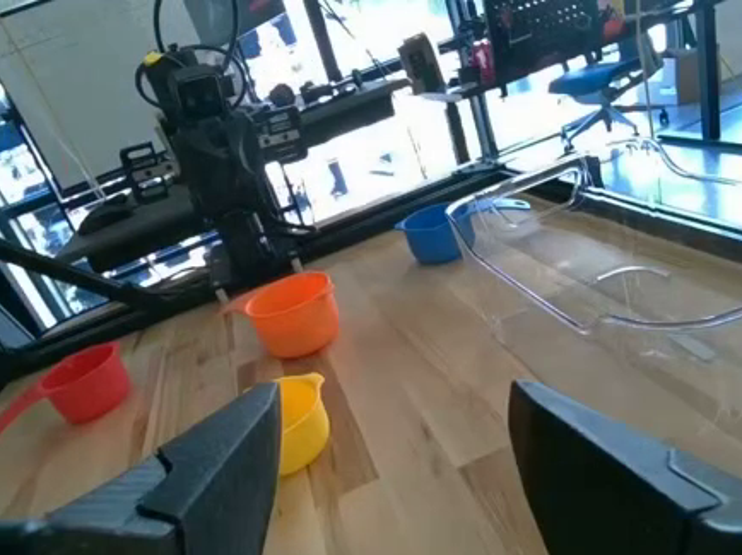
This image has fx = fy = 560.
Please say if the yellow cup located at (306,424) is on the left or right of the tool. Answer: left
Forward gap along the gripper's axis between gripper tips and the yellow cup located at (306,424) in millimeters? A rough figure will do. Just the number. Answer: 221
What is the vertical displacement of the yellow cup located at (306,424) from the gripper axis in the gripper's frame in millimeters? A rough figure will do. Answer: 144 down
